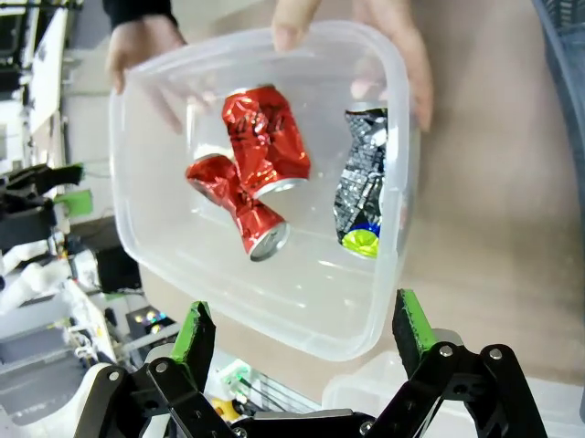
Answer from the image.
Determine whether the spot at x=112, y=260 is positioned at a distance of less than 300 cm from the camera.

yes

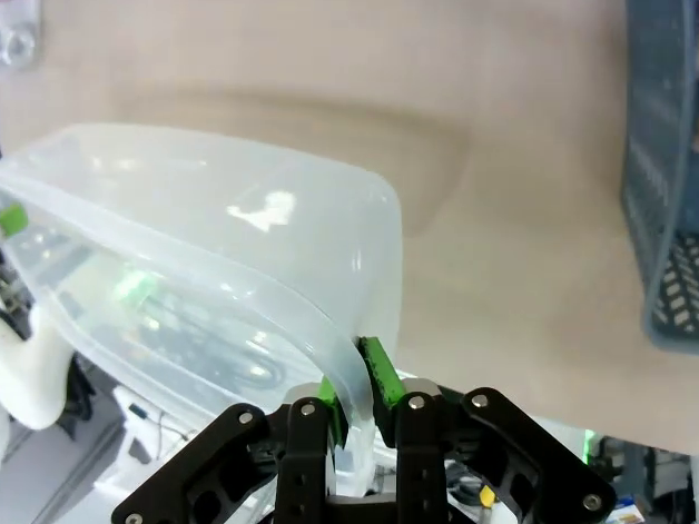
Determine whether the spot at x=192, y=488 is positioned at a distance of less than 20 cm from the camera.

yes

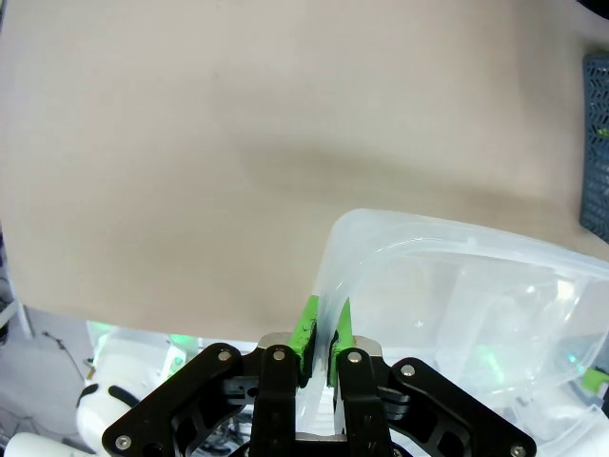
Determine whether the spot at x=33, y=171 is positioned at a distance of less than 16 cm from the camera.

no

